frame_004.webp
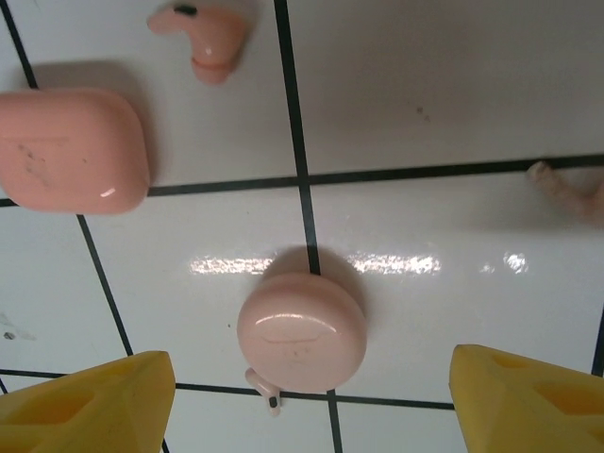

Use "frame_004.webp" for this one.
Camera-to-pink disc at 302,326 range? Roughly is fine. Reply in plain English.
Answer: The camera depth at the pink disc at 302,326 is 5 inches.
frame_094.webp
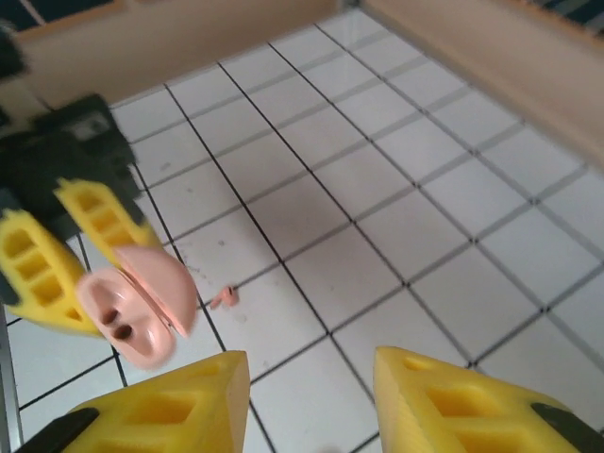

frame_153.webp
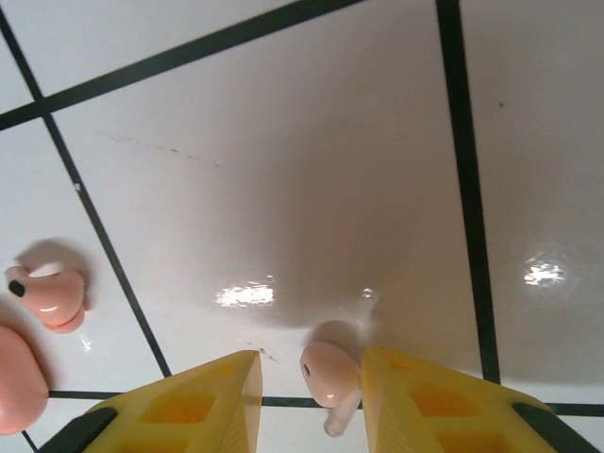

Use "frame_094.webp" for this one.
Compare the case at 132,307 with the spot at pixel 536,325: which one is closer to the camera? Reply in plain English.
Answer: Of the case at 132,307 and the spot at pixel 536,325, the shallower in depth is the case at 132,307.
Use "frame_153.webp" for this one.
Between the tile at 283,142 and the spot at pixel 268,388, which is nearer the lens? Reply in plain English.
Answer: Comparing how far the spot at pixel 268,388 and the tile at 283,142 are from the camera, the nearer is the tile at 283,142.
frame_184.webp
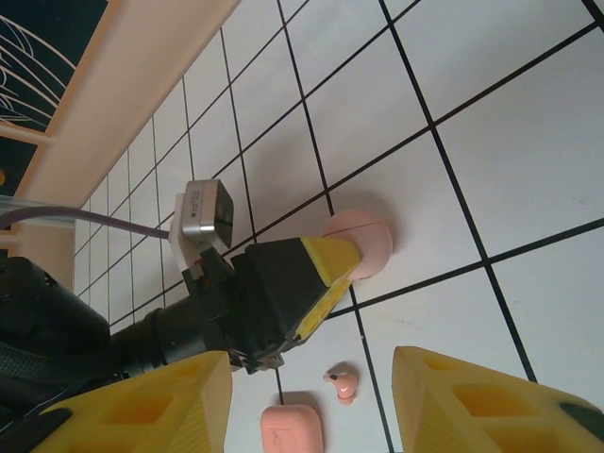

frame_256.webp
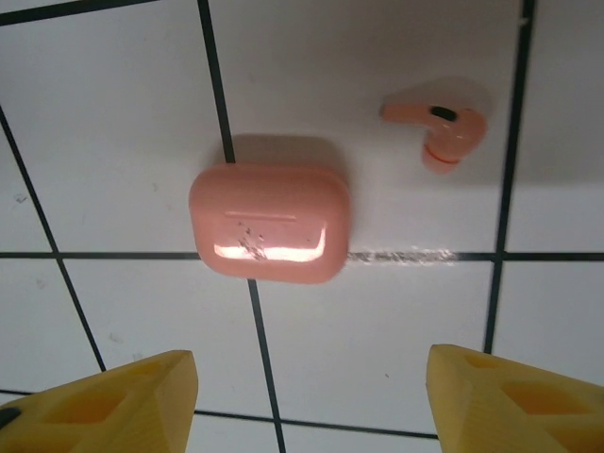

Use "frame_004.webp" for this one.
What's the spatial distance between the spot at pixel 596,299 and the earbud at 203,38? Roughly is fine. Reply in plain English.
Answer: The segment joining the spot at pixel 596,299 and the earbud at 203,38 has a length of 6 inches.
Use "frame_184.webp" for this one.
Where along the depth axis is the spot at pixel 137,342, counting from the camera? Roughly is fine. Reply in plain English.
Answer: The camera is separated from the spot at pixel 137,342 by 8 inches.
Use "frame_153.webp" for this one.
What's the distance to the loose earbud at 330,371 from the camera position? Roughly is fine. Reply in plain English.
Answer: The loose earbud at 330,371 has a depth from the camera of 4 inches.
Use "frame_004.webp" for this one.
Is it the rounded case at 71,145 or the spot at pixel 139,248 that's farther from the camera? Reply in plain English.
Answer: Given the rounded case at 71,145 and the spot at pixel 139,248, the farther one from the lens is the spot at pixel 139,248.
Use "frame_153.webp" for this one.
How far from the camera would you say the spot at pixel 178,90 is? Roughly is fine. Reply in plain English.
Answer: Measured from the camera, the spot at pixel 178,90 is 3 inches away.
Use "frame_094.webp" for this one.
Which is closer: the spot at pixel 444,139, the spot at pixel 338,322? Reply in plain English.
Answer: Comparing the spot at pixel 444,139 with the spot at pixel 338,322, the nearer to the camera is the spot at pixel 338,322.
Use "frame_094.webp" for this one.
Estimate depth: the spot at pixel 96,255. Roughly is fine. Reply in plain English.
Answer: The spot at pixel 96,255 has a depth from the camera of 18 inches.
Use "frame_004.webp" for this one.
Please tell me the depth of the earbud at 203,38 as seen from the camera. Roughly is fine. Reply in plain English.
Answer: In camera coordinates, the earbud at 203,38 has a depth of 4 inches.
